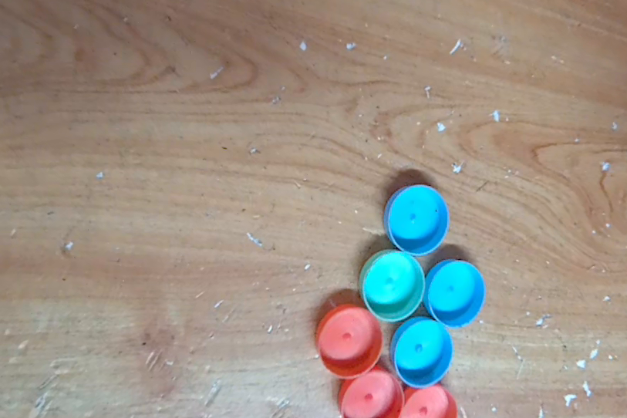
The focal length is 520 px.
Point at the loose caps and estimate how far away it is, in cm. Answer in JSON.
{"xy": [423, 354], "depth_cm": 22.1}
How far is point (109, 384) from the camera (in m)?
0.183
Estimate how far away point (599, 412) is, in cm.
25.9
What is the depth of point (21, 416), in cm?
17.4
